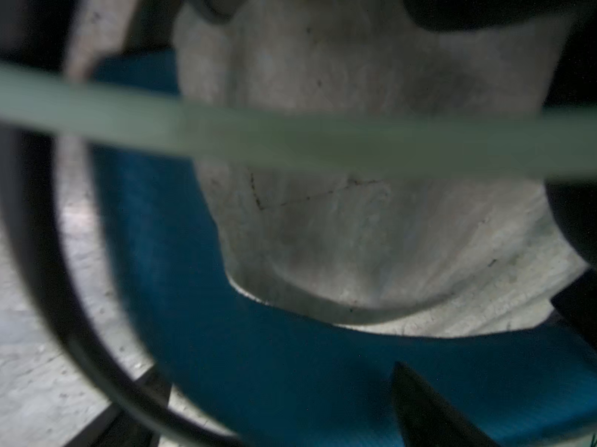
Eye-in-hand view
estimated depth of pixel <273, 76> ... 7.3 cm.
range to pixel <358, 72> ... 8.0 cm.
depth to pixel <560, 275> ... 15.8 cm.
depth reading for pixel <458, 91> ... 9.3 cm.
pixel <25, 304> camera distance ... 7.6 cm.
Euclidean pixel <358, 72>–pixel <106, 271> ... 10.2 cm.
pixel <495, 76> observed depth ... 9.5 cm.
